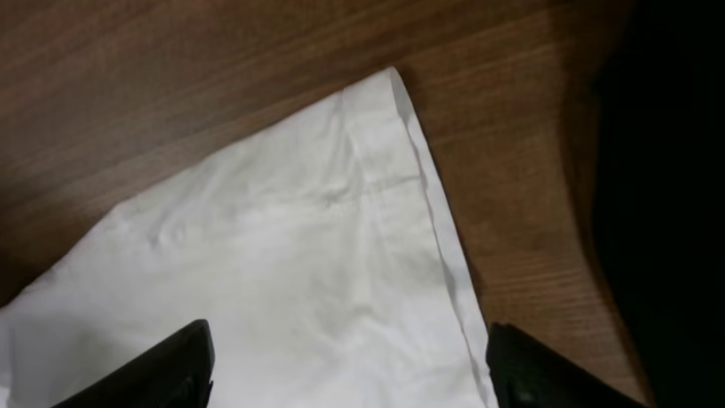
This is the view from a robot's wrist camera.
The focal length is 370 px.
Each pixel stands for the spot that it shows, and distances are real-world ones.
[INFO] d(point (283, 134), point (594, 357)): 18.6cm.
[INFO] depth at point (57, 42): 20.3cm.
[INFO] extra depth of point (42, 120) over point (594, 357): 3.7cm.
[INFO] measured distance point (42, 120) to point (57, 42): 4.6cm.
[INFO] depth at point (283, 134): 18.6cm.
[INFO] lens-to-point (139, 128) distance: 20.3cm.
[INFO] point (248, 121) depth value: 18.9cm.
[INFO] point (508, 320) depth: 18.2cm.
